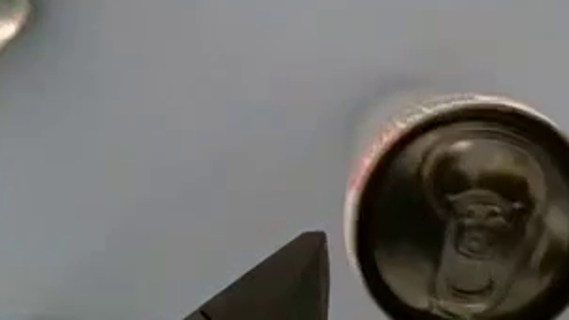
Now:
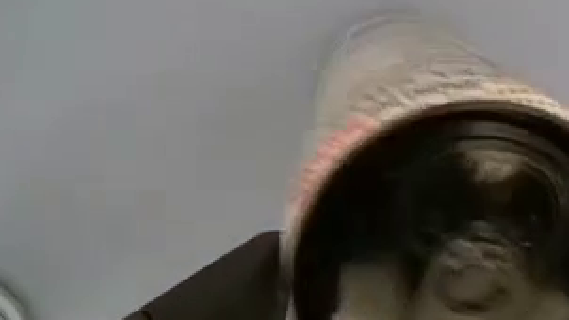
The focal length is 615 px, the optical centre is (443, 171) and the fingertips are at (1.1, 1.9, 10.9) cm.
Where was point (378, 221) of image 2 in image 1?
[410, 198]
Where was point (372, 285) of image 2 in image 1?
[406, 253]
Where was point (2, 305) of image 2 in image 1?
out of view
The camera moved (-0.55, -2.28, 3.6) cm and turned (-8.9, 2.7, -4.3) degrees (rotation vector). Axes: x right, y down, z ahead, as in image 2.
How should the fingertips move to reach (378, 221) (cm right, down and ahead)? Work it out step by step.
Match in image 1: (410, 198)
Lens distortion: small
Without the rotation = (410, 198) rotated by (8.9, -2.7, 4.3) degrees = (382, 98)
Disparity in y = 98 − 221 = -123 px
Pixels from centre = 98 − 171 = -73 px
Depth = (focal length × move down − pixels from centre × move ahead) / disparity = (615 × (-2.28) − (-73) × 3.6) / (-123) = (-1402.2 − (-262.8)) / (-123) = -1139.4 / (-123) = 9.3 cm
Right of the camera = (x − centre x) × depth / focal length = (378 − 443) × 9.3 / 615 = -1.0 cm
Down from the camera = (y − centre y) × depth / focal length = (221 − 171) × 9.3 / 615 = 0.8 cm
From the fingertips = (right, down, depth) − fingertips = (-1.0, 0.8, 9.3) − (1.1, 1.9, 10.9) = (-2.1, -1.1, -1.6) cm
Would the fingertips close on that exact spot? maybe
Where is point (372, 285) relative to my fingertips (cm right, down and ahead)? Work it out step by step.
Match in image 1: (406, 253)
Lens distortion: small
Without the rotation = (406, 253) rotated by (8.9, -2.7, 4.3) degrees = (375, 153)
Disparity in y = 153 − 285 = -132 px
Pixels from centre = 153 − 171 = -18 px
Depth = (focal length × move down − pixels from centre × move ahead) / disparity = (615 × (-2.28) − (-18) × 3.6) / (-132) = (-1402.2 − (-64.8)) / (-132) = -1337.4 / (-132) = 10.1 cm
Right of the camera = (x − centre x) × depth / focal length = (372 − 443) × 10.1 / 615 = -1.2 cm
Down from the camera = (y − centre y) × depth / focal length = (285 − 171) × 10.1 / 615 = 1.9 cm
From the fingertips = (right, down, depth) − fingertips = (-1.2, 1.9, 10.1) − (1.1, 1.9, 10.9) = (-2.3, 0.0, -0.8) cm
Would the fingertips close on that exact spot? maybe
